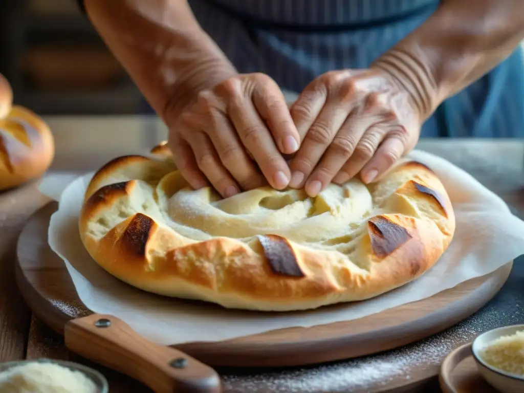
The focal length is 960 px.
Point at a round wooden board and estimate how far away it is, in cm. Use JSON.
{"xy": [269, 345], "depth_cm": 66.2}
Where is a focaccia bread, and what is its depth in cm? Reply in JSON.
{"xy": [264, 237], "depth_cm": 71.8}
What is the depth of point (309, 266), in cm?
70.5
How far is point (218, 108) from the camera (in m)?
0.84
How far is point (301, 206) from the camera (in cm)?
78.5
